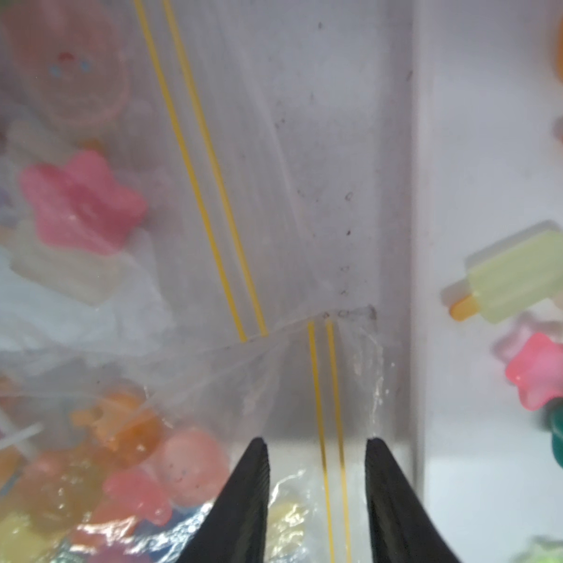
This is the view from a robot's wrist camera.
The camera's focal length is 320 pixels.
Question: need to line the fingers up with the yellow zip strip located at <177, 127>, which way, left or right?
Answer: Left.

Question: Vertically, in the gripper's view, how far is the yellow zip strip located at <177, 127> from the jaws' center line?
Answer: Up 8.4 centimeters.

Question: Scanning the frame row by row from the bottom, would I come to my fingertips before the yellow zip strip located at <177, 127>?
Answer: Yes.

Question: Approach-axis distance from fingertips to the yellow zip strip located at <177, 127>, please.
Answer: 2.1 centimeters.

